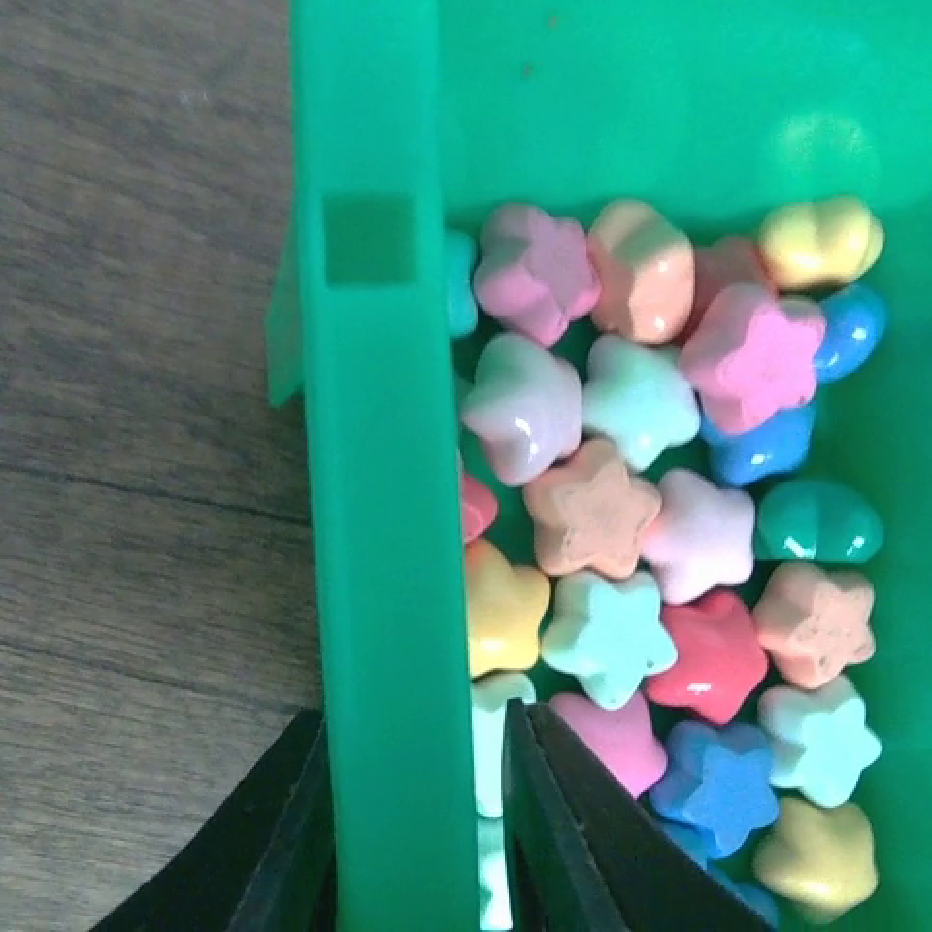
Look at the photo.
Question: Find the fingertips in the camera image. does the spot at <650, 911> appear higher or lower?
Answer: Lower.

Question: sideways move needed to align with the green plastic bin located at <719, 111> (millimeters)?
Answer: Right: 42 mm.

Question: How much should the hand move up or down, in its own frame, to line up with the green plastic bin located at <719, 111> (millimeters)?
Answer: Up: 73 mm.

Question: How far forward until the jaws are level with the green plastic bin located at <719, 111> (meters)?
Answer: 0.048 m.

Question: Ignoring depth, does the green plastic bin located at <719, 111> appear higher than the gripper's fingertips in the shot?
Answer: Yes.

